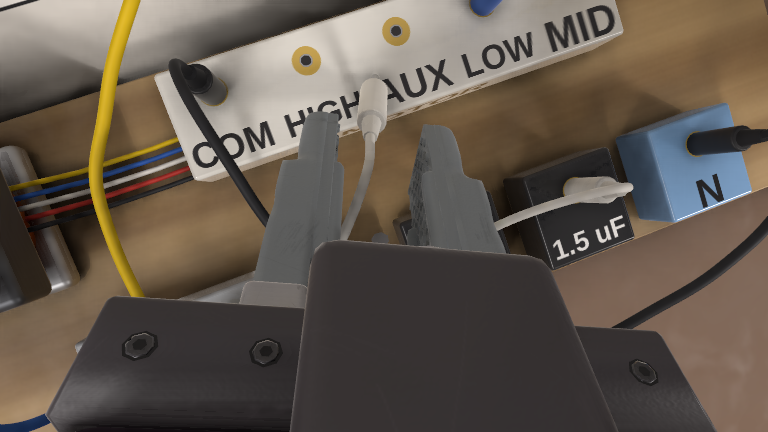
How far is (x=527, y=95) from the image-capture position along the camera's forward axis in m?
0.249

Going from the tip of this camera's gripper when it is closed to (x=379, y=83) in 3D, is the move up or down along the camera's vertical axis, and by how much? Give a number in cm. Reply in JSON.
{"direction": "up", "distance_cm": 3.5}

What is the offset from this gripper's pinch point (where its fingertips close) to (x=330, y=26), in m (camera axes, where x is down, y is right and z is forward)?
(-0.065, -0.022, 0.050)

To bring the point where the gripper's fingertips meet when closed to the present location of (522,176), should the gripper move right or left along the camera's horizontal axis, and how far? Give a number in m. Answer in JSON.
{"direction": "right", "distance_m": 0.072}

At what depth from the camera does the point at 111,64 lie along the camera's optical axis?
124mm

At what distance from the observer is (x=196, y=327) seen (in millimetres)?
69

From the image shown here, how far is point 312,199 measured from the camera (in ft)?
0.362

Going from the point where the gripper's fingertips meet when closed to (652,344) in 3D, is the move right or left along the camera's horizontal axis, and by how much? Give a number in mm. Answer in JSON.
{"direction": "right", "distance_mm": 50}

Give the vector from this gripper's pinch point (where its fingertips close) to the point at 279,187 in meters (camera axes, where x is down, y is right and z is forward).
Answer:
(0.014, -0.023, -0.044)

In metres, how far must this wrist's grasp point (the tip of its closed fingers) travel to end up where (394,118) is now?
0.087

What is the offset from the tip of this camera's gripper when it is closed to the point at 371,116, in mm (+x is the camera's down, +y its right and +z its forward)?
(-18, -2, 21)

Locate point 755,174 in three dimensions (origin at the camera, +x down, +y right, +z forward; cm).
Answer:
(-2.5, 22.0, 26.8)

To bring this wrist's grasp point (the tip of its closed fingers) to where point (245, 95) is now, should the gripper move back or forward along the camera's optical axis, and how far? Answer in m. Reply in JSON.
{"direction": "forward", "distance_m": 0.047}

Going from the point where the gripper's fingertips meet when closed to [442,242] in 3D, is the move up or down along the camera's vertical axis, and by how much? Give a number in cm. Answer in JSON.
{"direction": "down", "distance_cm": 2.8}

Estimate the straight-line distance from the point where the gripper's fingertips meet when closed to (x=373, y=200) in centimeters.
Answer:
8.6

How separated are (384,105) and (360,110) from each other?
11 mm

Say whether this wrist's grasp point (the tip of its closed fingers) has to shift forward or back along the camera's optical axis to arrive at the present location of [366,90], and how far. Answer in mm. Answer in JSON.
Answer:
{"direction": "forward", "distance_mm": 33}

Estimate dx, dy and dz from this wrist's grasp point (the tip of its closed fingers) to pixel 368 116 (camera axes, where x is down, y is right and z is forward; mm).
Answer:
(-18, -3, 21)

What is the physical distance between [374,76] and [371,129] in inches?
1.75
